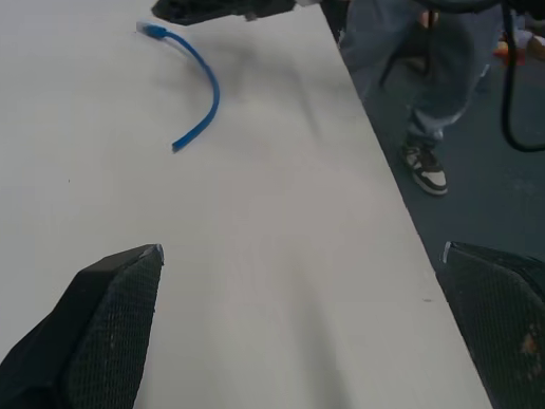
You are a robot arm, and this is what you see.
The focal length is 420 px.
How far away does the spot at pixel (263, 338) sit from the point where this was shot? about 180 mm
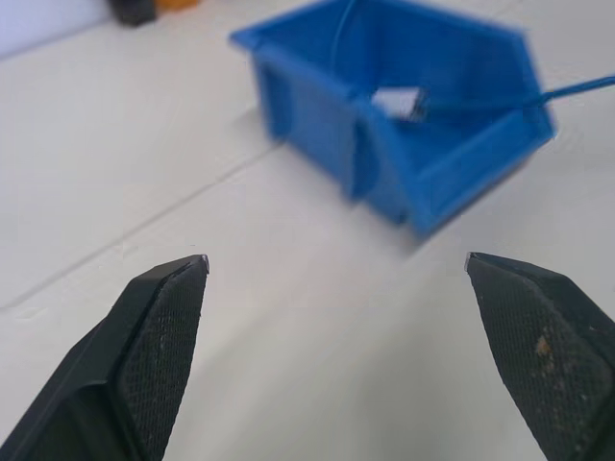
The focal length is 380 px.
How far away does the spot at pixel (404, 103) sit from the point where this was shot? about 287 mm
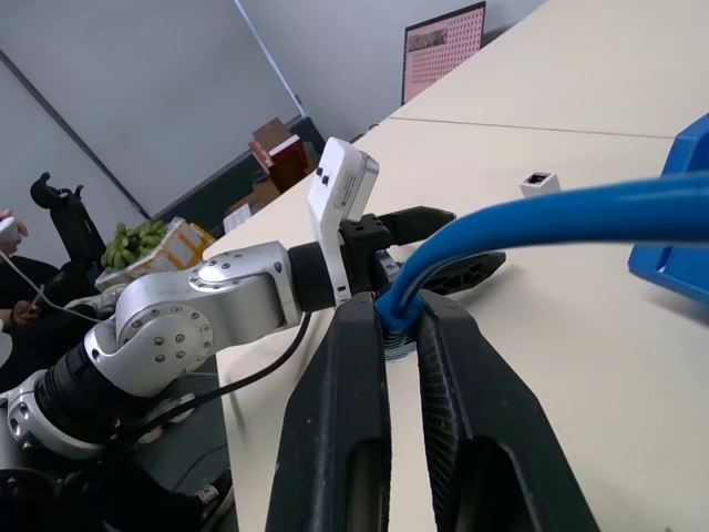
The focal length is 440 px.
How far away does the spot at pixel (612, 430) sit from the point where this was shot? about 186 mm
